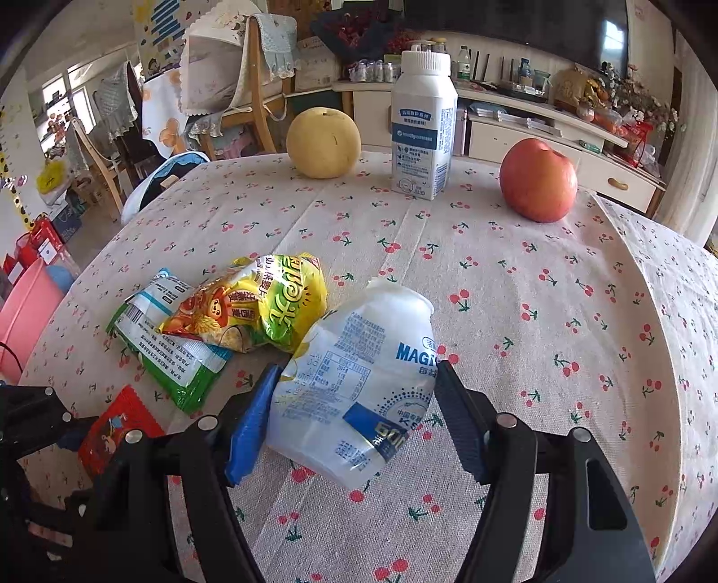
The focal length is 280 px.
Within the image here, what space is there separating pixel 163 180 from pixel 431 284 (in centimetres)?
54.3

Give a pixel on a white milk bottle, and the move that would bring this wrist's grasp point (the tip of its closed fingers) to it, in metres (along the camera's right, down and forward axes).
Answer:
[422, 130], offset (0.049, -0.171, 0.061)

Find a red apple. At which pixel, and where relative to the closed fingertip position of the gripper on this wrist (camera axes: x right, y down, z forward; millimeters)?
(539, 180), offset (148, -135, 52)

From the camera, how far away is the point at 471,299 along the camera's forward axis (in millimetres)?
161

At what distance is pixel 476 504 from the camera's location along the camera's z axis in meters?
0.087

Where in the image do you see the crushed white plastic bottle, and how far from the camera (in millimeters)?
[359,372], 109 millimeters

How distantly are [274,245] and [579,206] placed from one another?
1.060 feet

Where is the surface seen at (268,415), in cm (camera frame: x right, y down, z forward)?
(-3.5, 4.5, 9.3)

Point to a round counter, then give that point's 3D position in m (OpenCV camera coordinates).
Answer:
(561, 278), at (0.148, -0.014, 0.165)

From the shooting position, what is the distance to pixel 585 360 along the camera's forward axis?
12.2cm

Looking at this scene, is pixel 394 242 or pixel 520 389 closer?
pixel 520 389

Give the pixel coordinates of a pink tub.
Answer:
(27, 314)

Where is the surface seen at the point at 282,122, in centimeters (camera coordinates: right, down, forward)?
(-44.8, -100.4, 131.4)

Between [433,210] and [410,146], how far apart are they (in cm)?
6.0

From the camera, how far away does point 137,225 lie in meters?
0.280

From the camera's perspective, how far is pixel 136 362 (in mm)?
144

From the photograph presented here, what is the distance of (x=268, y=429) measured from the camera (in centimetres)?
9.2

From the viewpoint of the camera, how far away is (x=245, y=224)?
0.237 m

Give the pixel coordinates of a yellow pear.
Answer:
(323, 144)

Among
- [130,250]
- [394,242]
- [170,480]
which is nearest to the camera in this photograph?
[170,480]

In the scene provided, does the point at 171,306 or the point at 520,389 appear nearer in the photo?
the point at 520,389

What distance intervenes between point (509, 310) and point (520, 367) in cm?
3.9

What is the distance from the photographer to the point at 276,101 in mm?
1153
